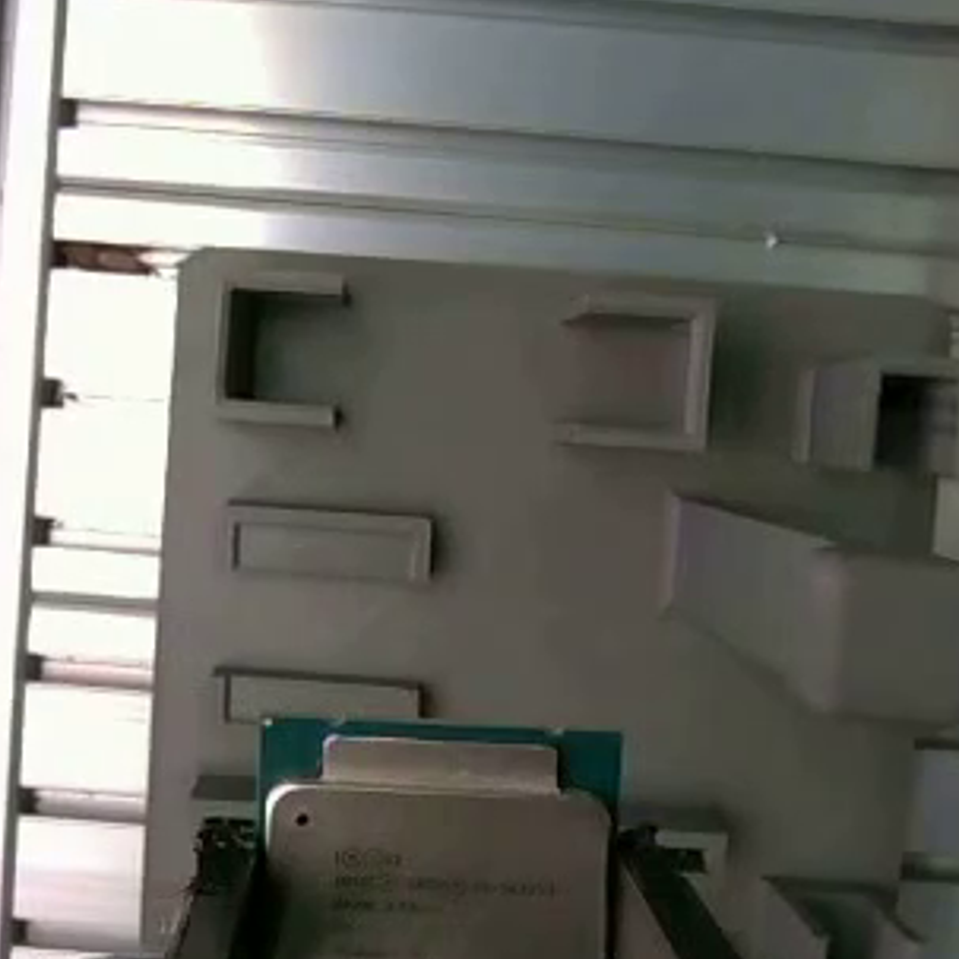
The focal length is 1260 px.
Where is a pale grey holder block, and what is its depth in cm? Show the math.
Position in the image: (868, 634)
Edge pixels: (797, 693), (833, 542)
Apparent span = √((833 − 797)² + (693 − 542)²) = 155 px
Real span ≈ 2.7 cm
Distance = focal length × real span ÷ apparent span = 1260 × 2.7 ÷ 155 = 21.9 cm
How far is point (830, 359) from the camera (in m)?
0.350
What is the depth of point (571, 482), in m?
0.352
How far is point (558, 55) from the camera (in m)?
0.352
